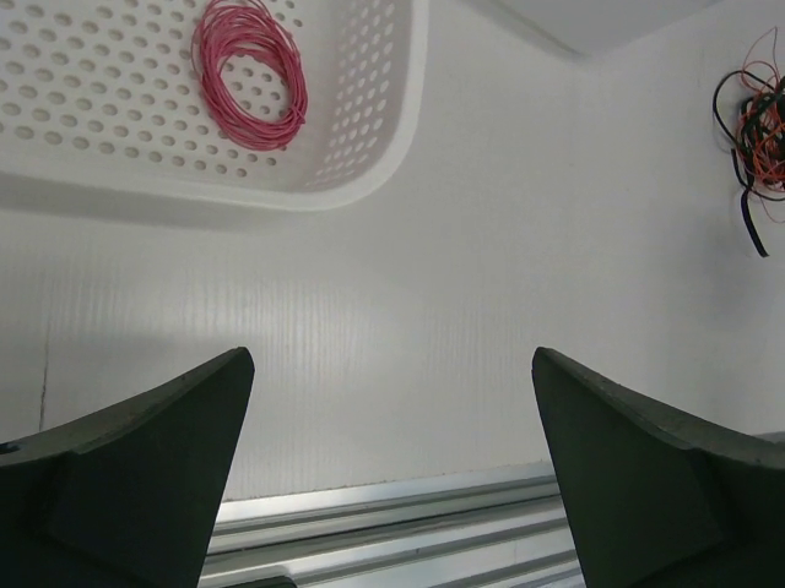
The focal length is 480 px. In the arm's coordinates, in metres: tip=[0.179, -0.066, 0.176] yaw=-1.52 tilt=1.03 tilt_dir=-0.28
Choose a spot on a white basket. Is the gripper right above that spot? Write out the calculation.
White basket: at (102, 109)
Where the gripper would land: (262, 342)
Error right in the image ≈ -0.091 m
Error up in the image ≈ 0.128 m
Image right, in the arm's axes = (cos(yaw), sin(yaw)) = (cos(-1.52), sin(-1.52)) = (0.051, -0.999)
Image up, in the arm's axes = (-sin(yaw), cos(yaw)) = (0.999, 0.051)
Move = error right × image right + error up × image up = -0.091 × (0.051, -0.999) + 0.128 × (0.999, 0.051) = (0.123, 0.097) m
New position = tip + move = (0.179, -0.066) + (0.123, 0.097) = (0.302, 0.031) m
Length of the move = √(0.123² + 0.097²) = 0.157 m
Lined up (within 0.02 m)? 0.157 ≥ 0.02, so no
